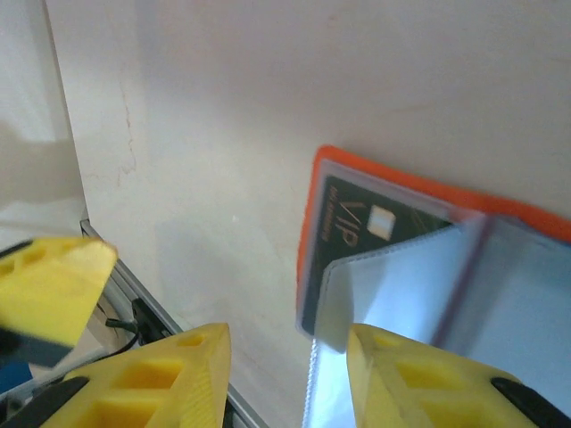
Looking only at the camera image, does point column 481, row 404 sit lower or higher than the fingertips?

Point column 481, row 404 is lower in the camera image.

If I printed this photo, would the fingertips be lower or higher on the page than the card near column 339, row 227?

The fingertips are lower in the photo.

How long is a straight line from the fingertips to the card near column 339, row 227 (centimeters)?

About 6.4 cm straight-line.

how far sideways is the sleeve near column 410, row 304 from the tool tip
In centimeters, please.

It's 4.5 cm right.

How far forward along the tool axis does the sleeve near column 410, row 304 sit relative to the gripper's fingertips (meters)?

Roughly 0.032 m ahead of the tips.

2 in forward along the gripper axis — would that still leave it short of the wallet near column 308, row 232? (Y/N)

Y

